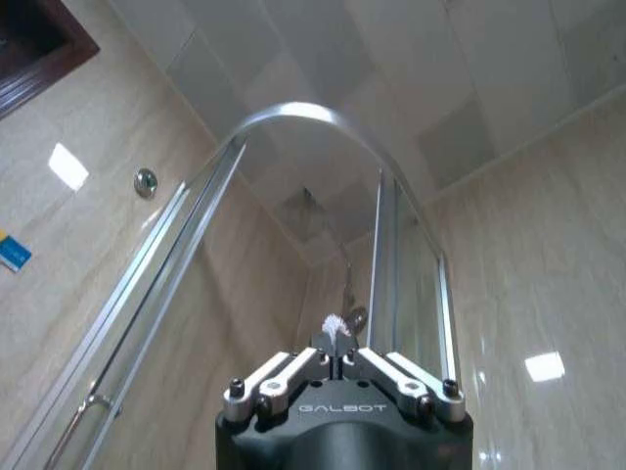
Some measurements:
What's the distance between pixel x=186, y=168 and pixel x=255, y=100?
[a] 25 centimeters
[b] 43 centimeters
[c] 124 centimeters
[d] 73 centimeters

[b]

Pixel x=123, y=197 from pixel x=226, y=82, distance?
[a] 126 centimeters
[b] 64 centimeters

[b]

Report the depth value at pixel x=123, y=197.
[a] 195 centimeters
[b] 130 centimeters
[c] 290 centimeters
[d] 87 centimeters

[b]

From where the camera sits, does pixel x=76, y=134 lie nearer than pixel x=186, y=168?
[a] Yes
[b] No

[a]

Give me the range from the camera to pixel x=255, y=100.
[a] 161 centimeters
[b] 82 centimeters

[a]

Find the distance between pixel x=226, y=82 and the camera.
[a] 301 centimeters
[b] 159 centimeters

[b]

